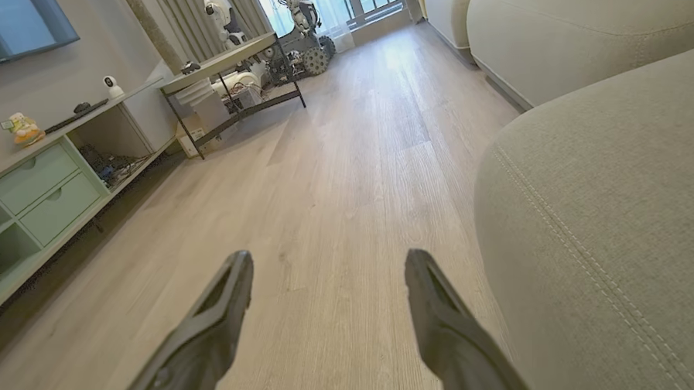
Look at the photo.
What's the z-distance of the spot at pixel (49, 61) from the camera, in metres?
2.117
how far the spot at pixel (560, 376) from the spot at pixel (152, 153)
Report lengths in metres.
2.291
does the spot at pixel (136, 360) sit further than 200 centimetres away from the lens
no
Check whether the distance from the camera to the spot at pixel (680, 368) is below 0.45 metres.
yes
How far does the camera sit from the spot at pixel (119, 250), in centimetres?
162.4
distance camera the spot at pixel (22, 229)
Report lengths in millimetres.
1341
